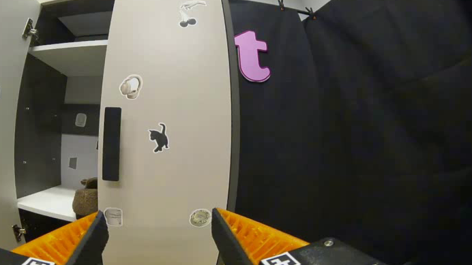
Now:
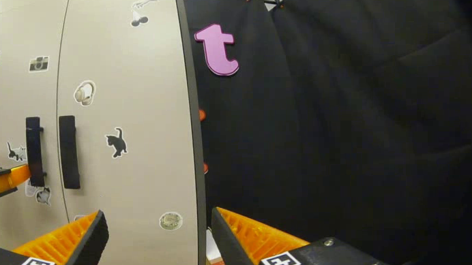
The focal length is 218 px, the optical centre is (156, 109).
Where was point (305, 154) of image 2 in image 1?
[324, 166]
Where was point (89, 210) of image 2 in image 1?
[116, 205]
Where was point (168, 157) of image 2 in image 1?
[207, 154]
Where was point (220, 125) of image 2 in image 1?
[249, 130]
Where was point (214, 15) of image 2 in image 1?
[249, 21]
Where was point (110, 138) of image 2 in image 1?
[152, 133]
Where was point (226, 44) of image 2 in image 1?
[259, 51]
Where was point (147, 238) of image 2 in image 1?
[174, 233]
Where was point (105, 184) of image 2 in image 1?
[143, 178]
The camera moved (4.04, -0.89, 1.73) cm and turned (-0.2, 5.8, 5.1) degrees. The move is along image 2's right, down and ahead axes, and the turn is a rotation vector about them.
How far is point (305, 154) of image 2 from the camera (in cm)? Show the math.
In image 1: (324, 166)
Lens distortion: too large to triangulate
Depth ≈ 80.3 cm
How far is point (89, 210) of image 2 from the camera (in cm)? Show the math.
In image 1: (116, 205)
Lens distortion: too large to triangulate
Depth ≈ 35.7 cm
